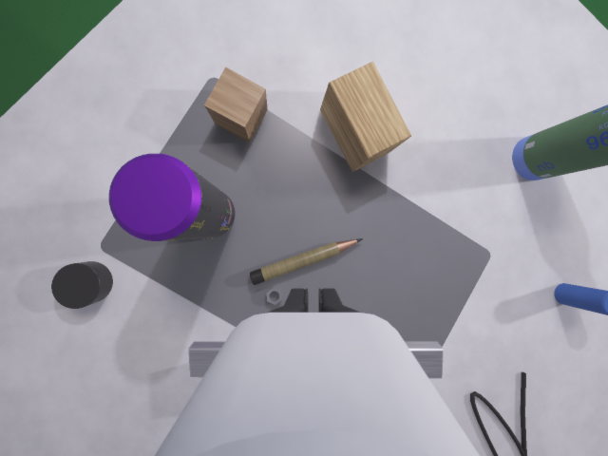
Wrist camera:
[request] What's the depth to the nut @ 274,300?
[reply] 28.9 centimeters
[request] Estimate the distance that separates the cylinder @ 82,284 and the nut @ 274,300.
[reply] 18.5 centimeters
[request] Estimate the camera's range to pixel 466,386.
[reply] 31.3 centimeters
